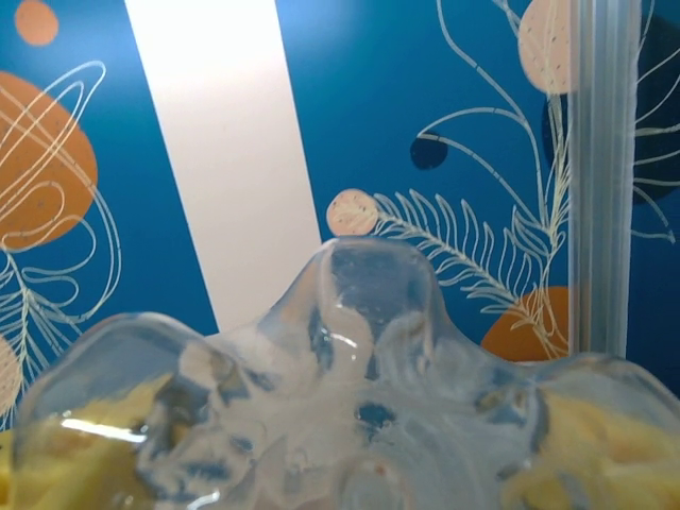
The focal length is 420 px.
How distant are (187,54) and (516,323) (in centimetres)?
42.1

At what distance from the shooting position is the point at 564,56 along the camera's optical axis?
376mm

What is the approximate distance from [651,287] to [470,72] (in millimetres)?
255

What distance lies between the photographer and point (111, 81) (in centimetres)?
36.2

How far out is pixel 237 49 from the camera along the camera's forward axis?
360 mm

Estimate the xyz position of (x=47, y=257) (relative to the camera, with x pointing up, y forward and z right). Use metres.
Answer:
(-0.003, 0.405, -0.285)

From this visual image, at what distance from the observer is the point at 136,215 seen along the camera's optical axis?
1.304 ft

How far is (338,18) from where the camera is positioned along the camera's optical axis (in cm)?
35.7

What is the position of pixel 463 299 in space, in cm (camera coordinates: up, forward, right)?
(-4.7, 44.2, 13.3)

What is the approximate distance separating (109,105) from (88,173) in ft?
0.217

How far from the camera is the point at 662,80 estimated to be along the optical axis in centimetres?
33.5

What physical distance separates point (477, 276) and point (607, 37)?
0.240 meters

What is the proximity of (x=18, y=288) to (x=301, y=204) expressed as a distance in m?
0.295

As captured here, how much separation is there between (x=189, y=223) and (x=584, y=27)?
0.399 metres

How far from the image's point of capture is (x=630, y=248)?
1.287ft

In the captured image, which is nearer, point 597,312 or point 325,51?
point 325,51

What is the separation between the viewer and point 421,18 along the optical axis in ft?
1.183

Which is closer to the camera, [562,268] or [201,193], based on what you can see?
[201,193]

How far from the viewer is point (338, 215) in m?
0.408

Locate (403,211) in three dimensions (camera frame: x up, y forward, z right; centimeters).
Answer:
(4.2, 41.0, 6.4)

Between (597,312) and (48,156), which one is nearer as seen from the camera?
(48,156)
